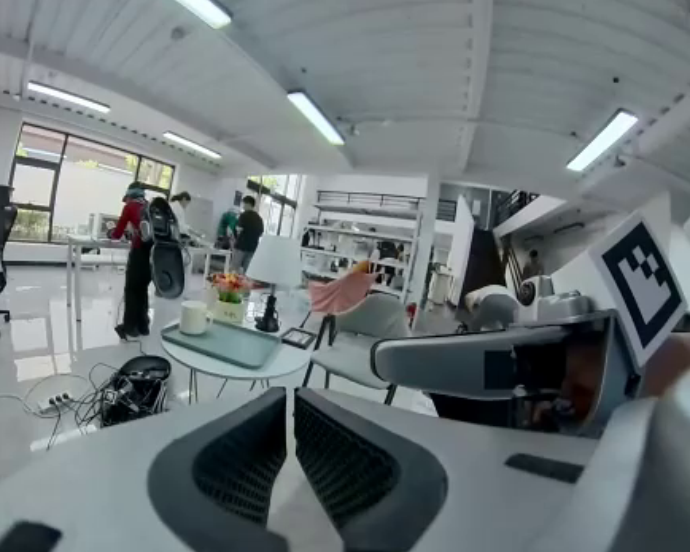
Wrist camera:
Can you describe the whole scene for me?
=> This is a bright, white indoor space with a glossy floor, strip lights on the ceiling and large windows. Dark gripper jaws are in the foreground, with a small furnished area beyond them. Several people are standing around tables in the background.
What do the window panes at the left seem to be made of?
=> They seem to be made of clear glass.
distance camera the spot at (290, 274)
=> Roughly 0.83 meters.
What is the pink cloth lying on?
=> The pink cloth is draped over a light-coloured chair.
